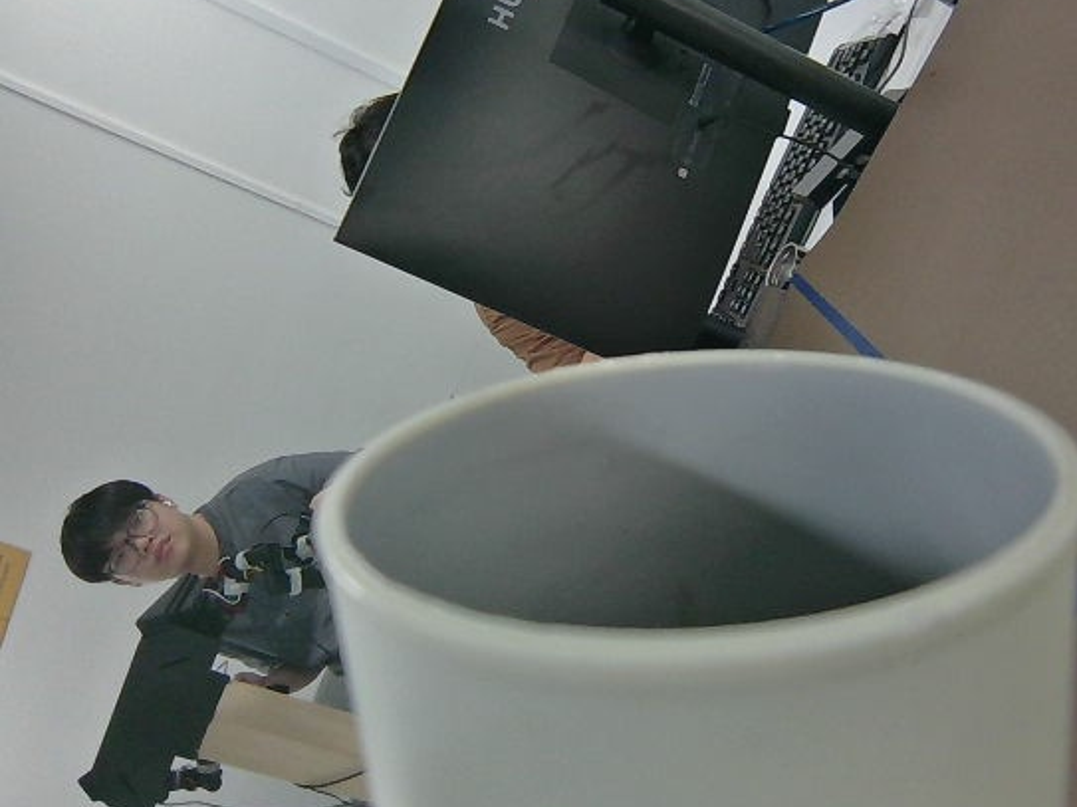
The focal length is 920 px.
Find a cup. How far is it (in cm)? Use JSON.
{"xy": [703, 581], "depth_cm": 14.3}
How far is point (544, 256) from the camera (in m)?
0.78
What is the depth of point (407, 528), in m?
0.12
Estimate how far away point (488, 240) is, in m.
0.76
